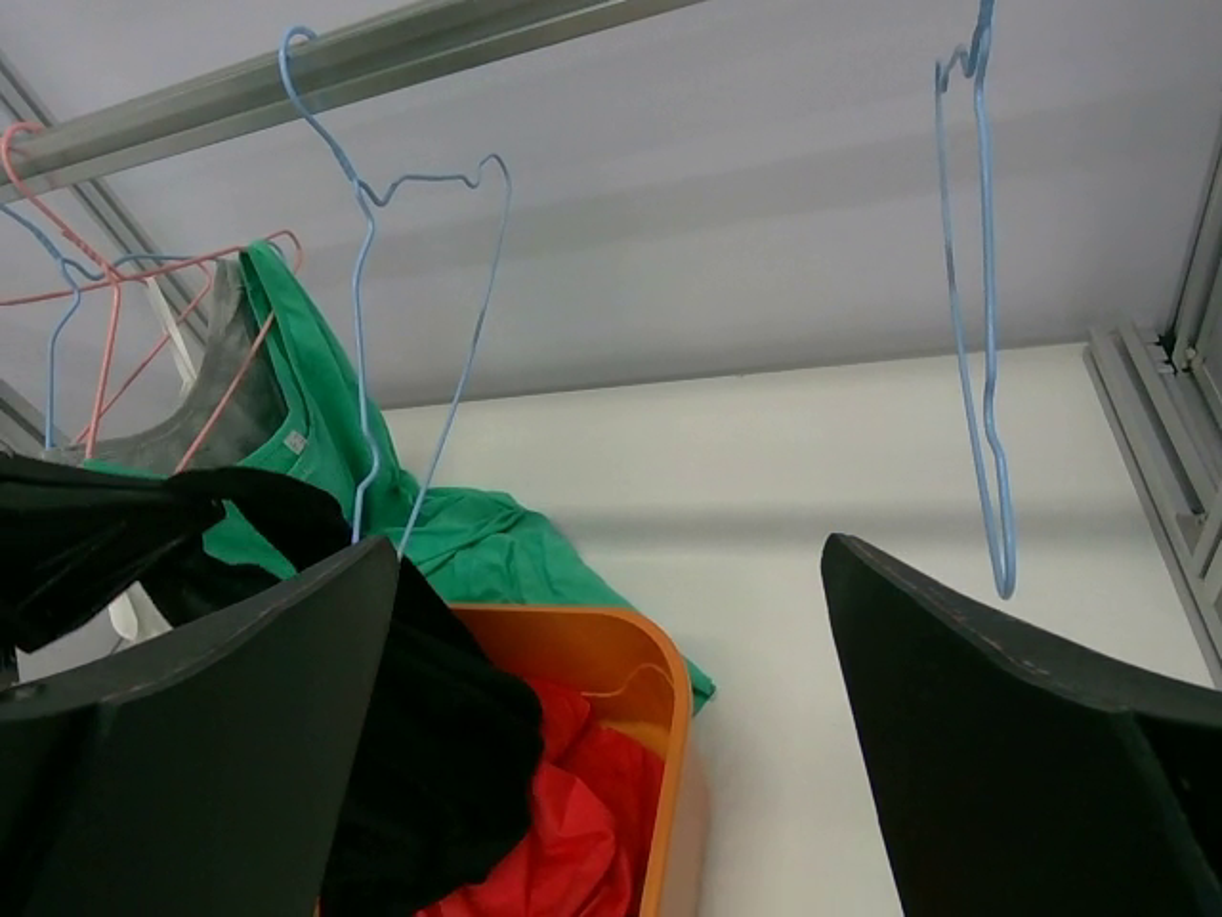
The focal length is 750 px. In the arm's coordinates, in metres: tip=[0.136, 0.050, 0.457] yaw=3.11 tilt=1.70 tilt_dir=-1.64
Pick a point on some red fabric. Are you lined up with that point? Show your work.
Red fabric: at (579, 864)
Going straight down, the gripper lands: below the picture
Gap right in the picture ≈ -0.126 m
Gap up in the picture ≈ 0.069 m
Picture right, in the arm's axes = (cos(yaw), sin(yaw)) = (cos(3.11), sin(3.11)) = (-1.000, 0.032)
Picture up, in the arm's axes = (-sin(yaw), cos(yaw)) = (-0.032, -1.000)
Move = gap right × picture right + gap up × picture up = -0.126 × (-1.000, 0.032) + 0.069 × (-0.032, -1.000) = (0.124, -0.073) m
New position = tip + move = (0.136, 0.050) + (0.124, -0.073) = (0.260, -0.023) m
Length of the move = √(0.124² + (-0.073)²) = 0.144 m
Lined up (within 0.02 m)? 0.144 ≥ 0.02, so no
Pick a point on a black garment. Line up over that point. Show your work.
Black garment: at (434, 812)
Going straight down, the gripper lands: below the picture
Gap right in the picture ≈ -0.185 m
Gap up in the picture ≈ 0.075 m
Picture right, in the arm's axes = (cos(yaw), sin(yaw)) = (cos(3.11), sin(3.11)) = (-1.000, 0.032)
Picture up, in the arm's axes = (-sin(yaw), cos(yaw)) = (-0.032, -1.000)
Move = gap right × picture right + gap up × picture up = -0.185 × (-1.000, 0.032) + 0.075 × (-0.032, -1.000) = (0.183, -0.081) m
New position = tip + move = (0.136, 0.050) + (0.183, -0.081) = (0.319, -0.031) m
Length of the move = √(0.183² + (-0.081)²) = 0.200 m
Lined up to begin with (within 0.02 m)? 0.200 ≥ 0.02, so no
